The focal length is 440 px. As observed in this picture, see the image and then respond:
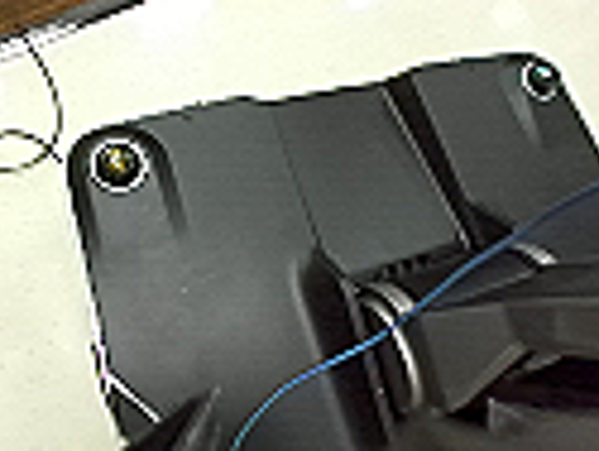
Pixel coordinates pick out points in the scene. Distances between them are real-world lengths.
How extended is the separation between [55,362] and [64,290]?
0.102 m

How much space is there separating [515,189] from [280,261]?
30.7 centimetres

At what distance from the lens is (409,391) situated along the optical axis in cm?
34.5

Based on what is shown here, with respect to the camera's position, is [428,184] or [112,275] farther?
[428,184]

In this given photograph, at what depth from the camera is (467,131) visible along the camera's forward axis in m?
0.539

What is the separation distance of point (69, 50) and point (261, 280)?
0.559 meters

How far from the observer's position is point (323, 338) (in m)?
0.403

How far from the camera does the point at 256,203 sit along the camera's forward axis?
0.444m

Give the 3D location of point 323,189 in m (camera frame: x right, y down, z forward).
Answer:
(0.027, -0.041, 0.498)

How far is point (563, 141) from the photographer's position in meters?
0.573

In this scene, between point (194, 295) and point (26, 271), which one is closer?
point (194, 295)

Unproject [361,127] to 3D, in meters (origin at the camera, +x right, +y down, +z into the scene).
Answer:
(0.077, -0.123, 0.548)

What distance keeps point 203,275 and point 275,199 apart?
0.353 ft

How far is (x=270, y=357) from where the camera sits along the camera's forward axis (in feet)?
1.295

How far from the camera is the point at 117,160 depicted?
417 mm

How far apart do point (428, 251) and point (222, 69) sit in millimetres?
490

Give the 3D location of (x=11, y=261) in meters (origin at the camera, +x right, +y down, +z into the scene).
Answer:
(-0.419, 0.052, 0.617)

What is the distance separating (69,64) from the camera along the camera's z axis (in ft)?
2.282

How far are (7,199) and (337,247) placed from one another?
0.505 m

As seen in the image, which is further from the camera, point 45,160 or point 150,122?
point 45,160

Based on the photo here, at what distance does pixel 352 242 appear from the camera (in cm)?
48.2

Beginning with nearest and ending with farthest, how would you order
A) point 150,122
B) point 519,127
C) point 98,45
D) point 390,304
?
point 390,304 → point 150,122 → point 519,127 → point 98,45

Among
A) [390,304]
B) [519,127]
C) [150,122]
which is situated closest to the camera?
[390,304]
